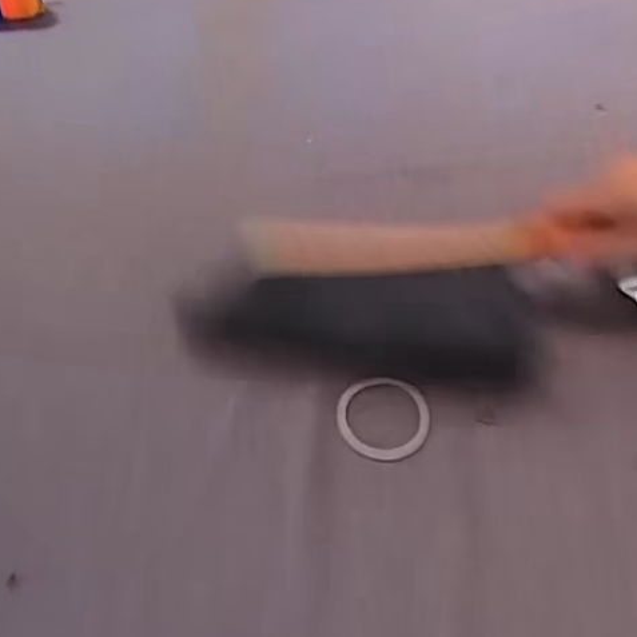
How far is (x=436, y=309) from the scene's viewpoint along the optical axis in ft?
1.658

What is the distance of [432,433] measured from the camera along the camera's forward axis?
48.6cm

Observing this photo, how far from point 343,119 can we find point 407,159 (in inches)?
2.84

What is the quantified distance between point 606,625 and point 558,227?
0.233 metres

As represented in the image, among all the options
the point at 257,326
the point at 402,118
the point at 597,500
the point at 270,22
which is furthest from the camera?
the point at 270,22

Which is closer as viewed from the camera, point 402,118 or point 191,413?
point 191,413

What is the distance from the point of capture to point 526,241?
50.6 cm

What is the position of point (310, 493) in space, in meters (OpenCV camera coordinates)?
(-0.005, 0.104, 0.462)

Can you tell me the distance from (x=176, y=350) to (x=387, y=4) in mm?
473

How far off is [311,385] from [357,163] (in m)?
0.227

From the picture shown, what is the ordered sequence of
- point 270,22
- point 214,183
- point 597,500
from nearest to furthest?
point 597,500, point 214,183, point 270,22

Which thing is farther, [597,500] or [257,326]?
[257,326]

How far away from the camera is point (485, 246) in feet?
1.669

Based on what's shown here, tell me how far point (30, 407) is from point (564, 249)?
0.355 m

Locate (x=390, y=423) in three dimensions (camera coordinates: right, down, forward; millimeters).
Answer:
(44, 66, 489)

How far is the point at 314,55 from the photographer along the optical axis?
2.403 feet

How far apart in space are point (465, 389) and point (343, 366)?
7.7cm

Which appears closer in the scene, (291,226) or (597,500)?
(597,500)

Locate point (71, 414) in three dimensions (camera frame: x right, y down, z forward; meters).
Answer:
(-0.158, 0.062, 0.481)

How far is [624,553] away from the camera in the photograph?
44.7cm

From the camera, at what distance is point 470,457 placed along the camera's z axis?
479mm

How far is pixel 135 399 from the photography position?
48.9cm

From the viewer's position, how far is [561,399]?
496 millimetres
